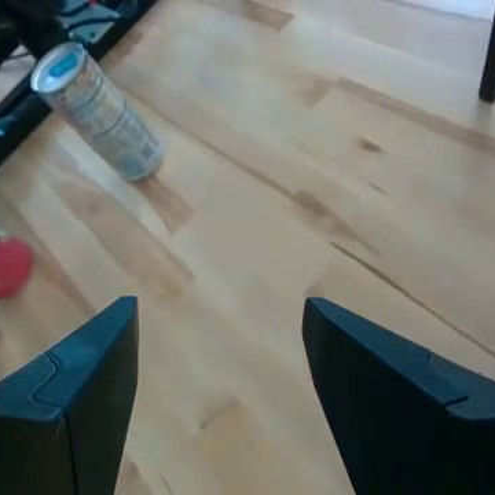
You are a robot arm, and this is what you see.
The width across the can seen at 72,83 works out to 5.0 centimeters.
